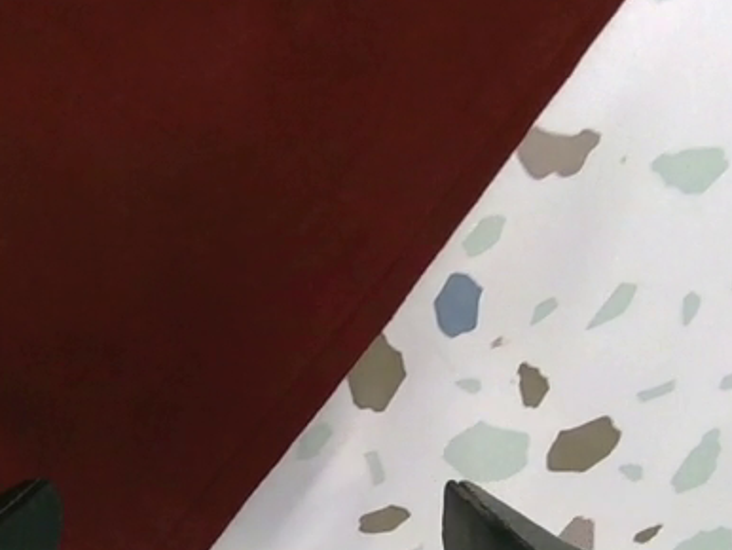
Estimate how far from the lens the maroon cloth at pixel 63,196 is. (in inches) Reply in plain English. I'd estimate 6.1 inches.
Quick one: lateral offset from the jaws to the maroon cloth at pixel 63,196 in inches? Reply in plain English. Looks like 1.5 inches to the left.
